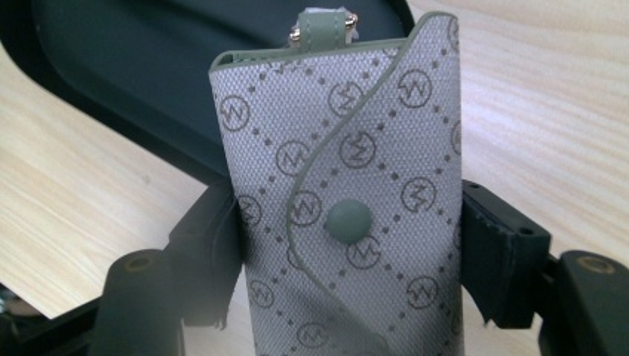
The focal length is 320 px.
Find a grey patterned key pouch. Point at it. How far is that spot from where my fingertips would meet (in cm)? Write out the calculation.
Where the fingertips would meet: pixel (339, 196), depth ≈ 11.2 cm
Grey patterned key pouch: pixel (338, 111), depth ≈ 7.1 cm
Forward = object depth − fingertip depth = 7.1 − 11.2 = -4.1 cm
Right of the fingertips ≈ -0.3 cm
Down from the fingertips ≈ -2.1 cm
Total distance = √(forward² + right² + down²) = √((-4.1)² + (-0.3)² + (-2.1)²) = 4.6 cm
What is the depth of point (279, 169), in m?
0.075
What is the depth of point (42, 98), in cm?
24.8
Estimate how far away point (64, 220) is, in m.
0.254
